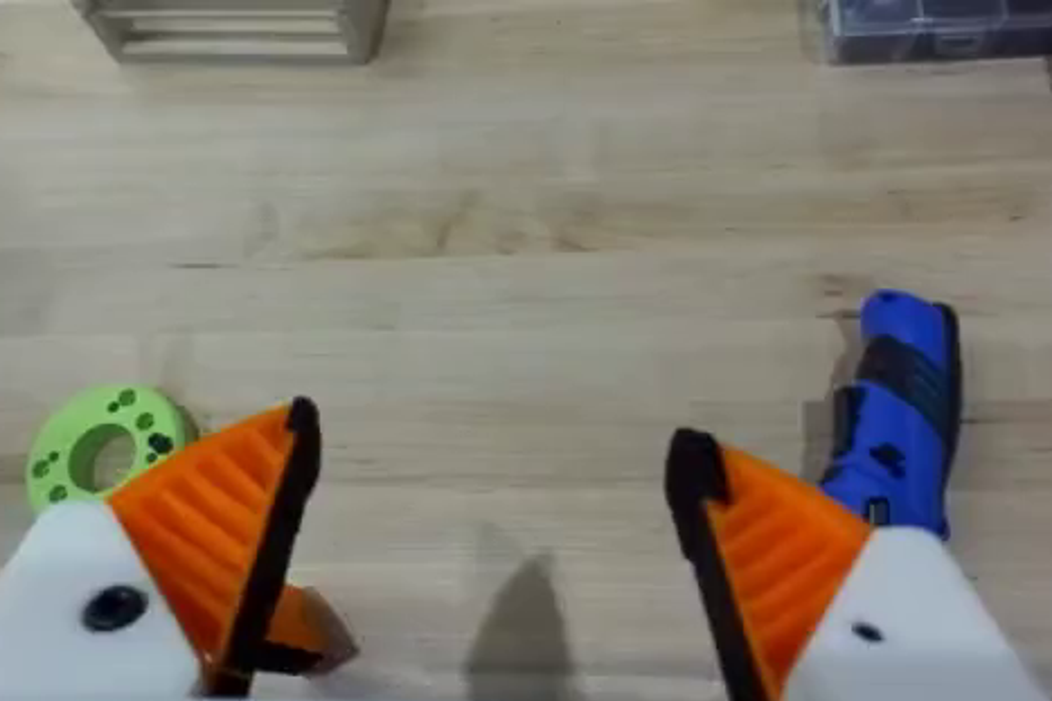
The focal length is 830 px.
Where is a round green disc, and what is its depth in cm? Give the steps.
Position in the image: (116, 413)
Edge pixels: (28, 482), (167, 399)
Apparent size = sqrt((167 - 28)**2 + (482 - 399)**2) = 162 px
True size ~ 8.6 cm
Distance = focal length * true size / apparent size = 830 * 8.6 / 162 = 44.1 cm
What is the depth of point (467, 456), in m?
0.43
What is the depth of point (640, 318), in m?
0.44
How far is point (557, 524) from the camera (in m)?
0.41
